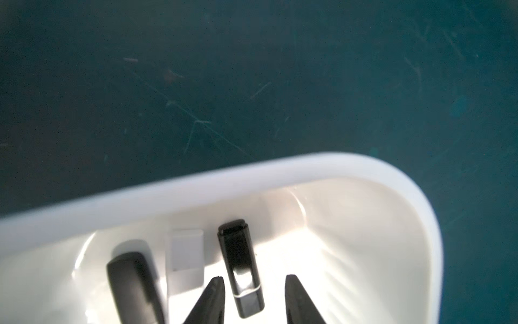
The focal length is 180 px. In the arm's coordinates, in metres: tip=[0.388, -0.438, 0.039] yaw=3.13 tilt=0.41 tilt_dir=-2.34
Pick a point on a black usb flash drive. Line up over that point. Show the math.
Black usb flash drive: pixel (239, 261)
Where the gripper would land: (251, 258)
Error right in the image: about -0.007 m
Error up in the image: about 0.000 m
Image right, in the arm's axes = (cos(yaw), sin(yaw)) = (cos(3.13), sin(3.13)) = (-1.000, 0.012)
Image up, in the arm's axes = (-sin(yaw), cos(yaw)) = (-0.012, -1.000)
Move = error right * image right + error up * image up = -0.007 * (-1.000, 0.012) + 0.000 * (-0.012, -1.000) = (0.007, 0.000) m
Target = tip + move = (0.388, -0.438) + (0.007, 0.000) = (0.395, -0.438) m
Distance to move = sqrt(0.007^2 + 0.000^2) = 0.007 m
Lined up to begin with (within 0.02 m)? 0.007 < 0.02, so yes
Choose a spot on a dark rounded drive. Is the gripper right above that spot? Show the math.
Dark rounded drive: pixel (128, 277)
Where the gripper would land: (251, 258)
Error right in the image: about -0.062 m
Error up in the image: about 0.002 m
Image right, in the arm's axes = (cos(yaw), sin(yaw)) = (cos(3.13), sin(3.13)) = (-1.000, 0.012)
Image up, in the arm's axes = (-sin(yaw), cos(yaw)) = (-0.012, -1.000)
Move = error right * image right + error up * image up = -0.062 * (-1.000, 0.012) + 0.002 * (-0.012, -1.000) = (0.062, -0.003) m
Target = tip + move = (0.388, -0.438) + (0.062, -0.003) = (0.450, -0.441) m
Distance to move = sqrt(0.062^2 + (-0.003)^2) = 0.062 m
Lined up (within 0.02 m)? 0.062 >= 0.02, so no
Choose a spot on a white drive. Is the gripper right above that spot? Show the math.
White drive: pixel (186, 252)
Where the gripper would land: (251, 258)
Error right in the image: about -0.035 m
Error up in the image: about 0.009 m
Image right, in the arm's axes = (cos(yaw), sin(yaw)) = (cos(3.13), sin(3.13)) = (-1.000, 0.012)
Image up, in the arm's axes = (-sin(yaw), cos(yaw)) = (-0.012, -1.000)
Move = error right * image right + error up * image up = -0.035 * (-1.000, 0.012) + 0.009 * (-0.012, -1.000) = (0.035, -0.009) m
Target = tip + move = (0.388, -0.438) + (0.035, -0.009) = (0.423, -0.447) m
Distance to move = sqrt(0.035^2 + (-0.009)^2) = 0.036 m
Lined up (within 0.02 m)? 0.036 >= 0.02, so no
